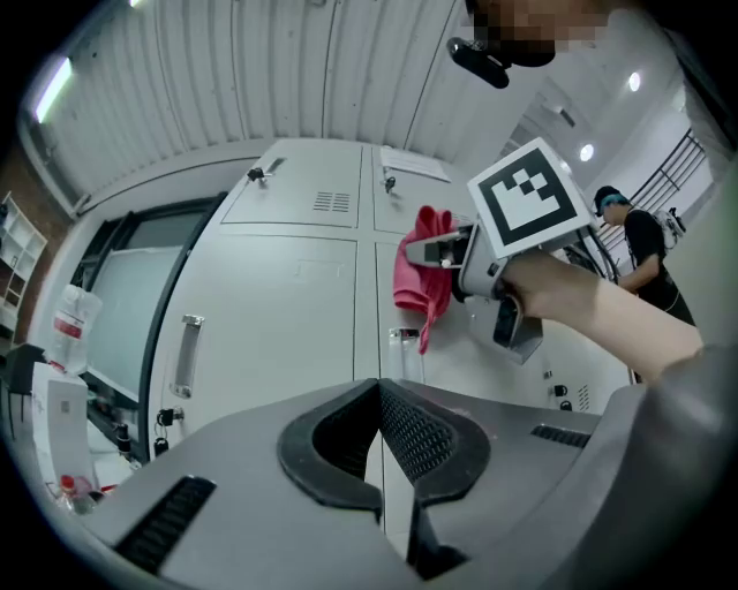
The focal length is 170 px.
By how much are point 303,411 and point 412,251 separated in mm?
189

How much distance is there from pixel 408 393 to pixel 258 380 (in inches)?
6.99

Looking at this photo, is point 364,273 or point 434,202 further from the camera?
point 434,202

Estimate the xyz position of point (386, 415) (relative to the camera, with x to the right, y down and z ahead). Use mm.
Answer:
(8, 72, 91)

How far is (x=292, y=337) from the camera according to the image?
0.197 meters

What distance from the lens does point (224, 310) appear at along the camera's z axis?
19.2cm

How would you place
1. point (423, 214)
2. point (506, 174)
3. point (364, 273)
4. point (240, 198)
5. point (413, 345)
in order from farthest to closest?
point (240, 198) → point (364, 273) → point (413, 345) → point (423, 214) → point (506, 174)

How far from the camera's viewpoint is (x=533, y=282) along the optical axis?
11.3 cm

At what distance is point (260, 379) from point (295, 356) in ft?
0.167

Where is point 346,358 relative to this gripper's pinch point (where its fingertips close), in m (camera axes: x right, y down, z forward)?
(-0.040, 0.025, 0.088)

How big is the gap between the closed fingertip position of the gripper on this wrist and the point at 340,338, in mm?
109

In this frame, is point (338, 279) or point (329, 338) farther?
point (338, 279)

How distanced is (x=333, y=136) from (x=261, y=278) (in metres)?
1.640

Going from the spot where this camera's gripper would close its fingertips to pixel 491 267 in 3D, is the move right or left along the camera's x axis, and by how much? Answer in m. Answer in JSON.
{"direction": "right", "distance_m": 0.080}

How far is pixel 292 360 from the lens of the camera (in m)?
0.186

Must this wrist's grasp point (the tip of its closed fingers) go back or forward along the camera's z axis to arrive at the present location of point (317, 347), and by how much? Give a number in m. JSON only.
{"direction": "forward", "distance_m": 0.088}

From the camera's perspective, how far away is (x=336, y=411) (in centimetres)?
6.9

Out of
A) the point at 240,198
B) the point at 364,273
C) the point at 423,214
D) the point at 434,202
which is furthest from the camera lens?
the point at 434,202

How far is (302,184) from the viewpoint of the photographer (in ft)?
1.087

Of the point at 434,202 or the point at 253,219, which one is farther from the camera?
the point at 434,202

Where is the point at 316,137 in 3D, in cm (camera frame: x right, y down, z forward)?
(-49.8, -137.1, 118.1)

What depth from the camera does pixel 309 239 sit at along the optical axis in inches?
10.51

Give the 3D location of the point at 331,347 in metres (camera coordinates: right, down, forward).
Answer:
(-0.050, 0.065, 0.201)

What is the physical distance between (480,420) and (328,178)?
1.529ft

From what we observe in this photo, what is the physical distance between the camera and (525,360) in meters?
0.115

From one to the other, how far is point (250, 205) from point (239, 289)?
19.3 cm

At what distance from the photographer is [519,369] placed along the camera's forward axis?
230 mm
